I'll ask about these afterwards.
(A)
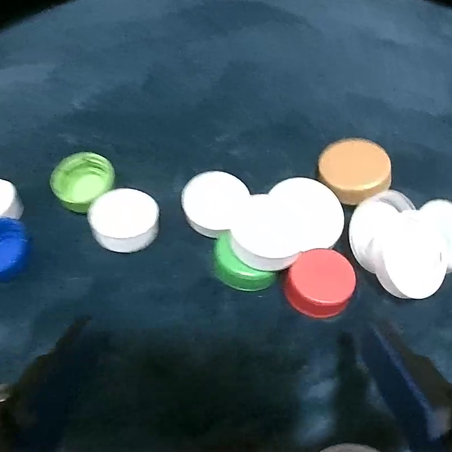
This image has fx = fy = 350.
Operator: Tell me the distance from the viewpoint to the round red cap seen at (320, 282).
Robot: 13.7 cm
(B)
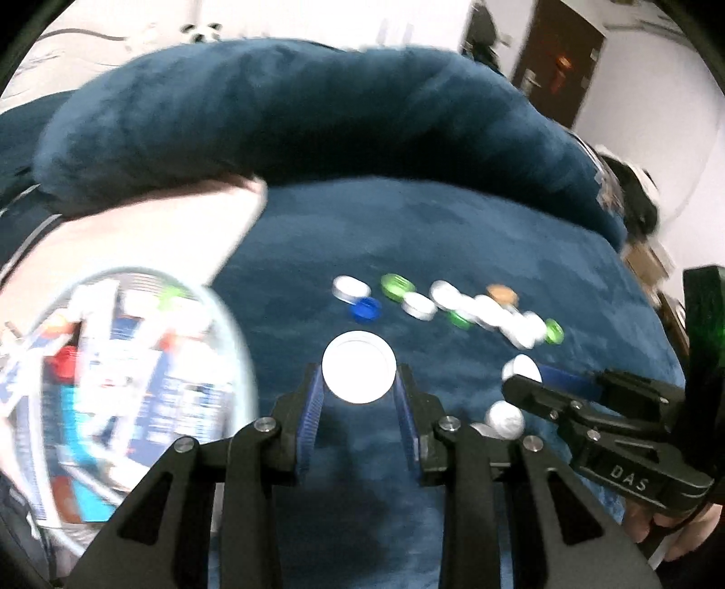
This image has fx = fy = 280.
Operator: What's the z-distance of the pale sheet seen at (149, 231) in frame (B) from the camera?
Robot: 32.9 cm
